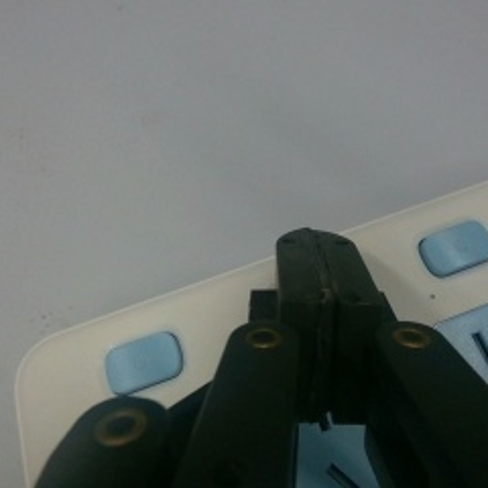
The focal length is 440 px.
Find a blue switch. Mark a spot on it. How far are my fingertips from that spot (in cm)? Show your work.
Where the fingertips would meet: at (306, 269), depth ~ 11.2 cm
Blue switch: at (456, 249), depth ~ 11.2 cm
Forward = object depth - fingertip depth = 11.2 - 11.2 = 0.0 cm
Right of the fingertips ~ 3.8 cm
Down from the fingertips ~ -0.5 cm
Total distance = sqrt(forward**2 + right**2 + down**2) = sqrt(0.0**2 + 3.8**2 + (-0.5)**2) = 3.8 cm
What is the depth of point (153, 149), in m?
0.166
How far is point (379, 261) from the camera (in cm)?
11.4
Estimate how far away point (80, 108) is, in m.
0.175
